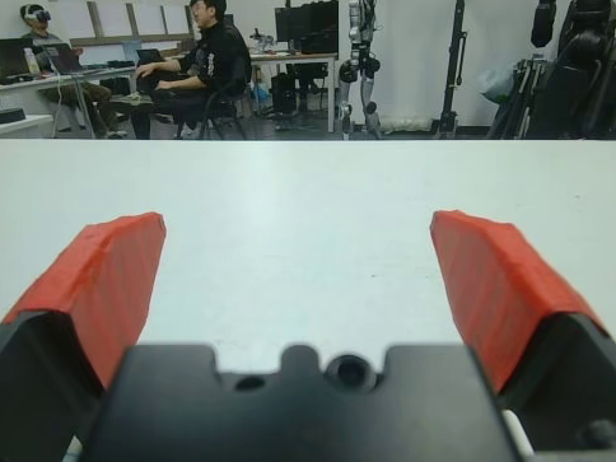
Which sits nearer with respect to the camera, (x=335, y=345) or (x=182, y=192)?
(x=335, y=345)

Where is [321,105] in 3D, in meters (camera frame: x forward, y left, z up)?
(3.560, -0.119, 1.145)

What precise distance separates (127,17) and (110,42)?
13.65 inches

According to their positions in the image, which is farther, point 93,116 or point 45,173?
point 93,116

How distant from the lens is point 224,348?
0.224 meters

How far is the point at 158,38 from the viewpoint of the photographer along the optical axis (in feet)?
13.754

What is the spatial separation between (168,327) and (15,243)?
23.6 centimetres

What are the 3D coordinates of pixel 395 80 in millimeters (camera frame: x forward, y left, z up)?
(3081, -678, 1169)

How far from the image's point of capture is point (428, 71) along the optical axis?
2.985m

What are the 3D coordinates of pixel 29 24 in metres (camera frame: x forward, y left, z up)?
(3.056, 2.239, 1.659)

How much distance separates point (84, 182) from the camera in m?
0.534

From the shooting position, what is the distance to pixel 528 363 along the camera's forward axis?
78mm

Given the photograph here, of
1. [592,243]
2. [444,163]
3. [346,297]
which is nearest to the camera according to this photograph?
[346,297]

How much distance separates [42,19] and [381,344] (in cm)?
399.4

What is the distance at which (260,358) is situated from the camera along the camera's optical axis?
0.215 metres

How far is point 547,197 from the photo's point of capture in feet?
1.406

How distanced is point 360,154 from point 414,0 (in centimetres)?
272.6

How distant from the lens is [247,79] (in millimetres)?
2808

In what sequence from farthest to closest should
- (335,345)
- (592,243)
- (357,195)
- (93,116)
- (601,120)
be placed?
(93,116) → (601,120) → (357,195) → (592,243) → (335,345)

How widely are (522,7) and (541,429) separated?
10.450 feet

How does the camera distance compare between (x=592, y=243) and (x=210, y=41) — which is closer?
(x=592, y=243)

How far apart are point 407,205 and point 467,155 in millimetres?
231

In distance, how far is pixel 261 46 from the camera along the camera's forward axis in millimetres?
3614
